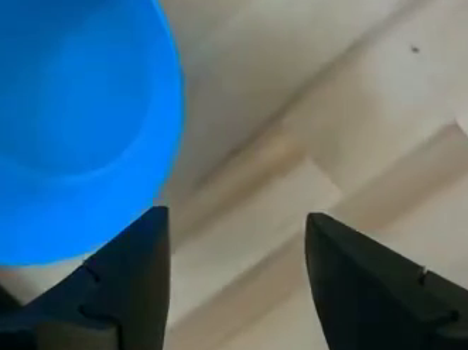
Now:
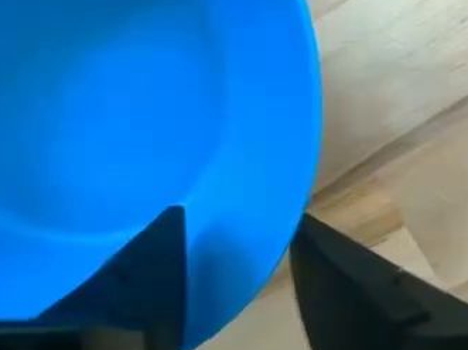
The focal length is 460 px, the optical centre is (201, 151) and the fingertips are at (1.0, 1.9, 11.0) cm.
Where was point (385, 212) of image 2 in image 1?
[294, 146]
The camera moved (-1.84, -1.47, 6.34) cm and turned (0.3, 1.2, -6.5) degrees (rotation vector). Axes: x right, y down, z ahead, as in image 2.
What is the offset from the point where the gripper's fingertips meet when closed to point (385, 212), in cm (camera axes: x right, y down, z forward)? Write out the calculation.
Match in image 1: (294, 146)
Lens distortion: small
Corrected for the turn = (294, 146) rotated by (-0.3, -1.2, 6.5) degrees = (284, 158)
Parallax in x = 284 - 385 = -101 px
Pixels from centre = 284 - 201 = 83 px
Depth = (focal length · move right - pixels from centre · move ahead) / parallax = (460 · (-1.84) - 83 · 6.34) / (-101) = (-846.4 - 526.22) / (-101) = -1372.62 / (-101) = 13.6 cm
Right of the camera = (x - centre x) · depth / focal length = (385 - 201) · 13.6 / 460 = 5.4 cm
Down from the camera = (y - centre y) · depth / focal length = (212 - 151) · 13.6 / 460 = 1.8 cm
From the fingertips = (right, down, depth) - fingertips = (5.4, 1.8, 13.6) - (1.0, 1.9, 11.0) = (4.4, -0.1, 2.6) cm
Between the fingers? no
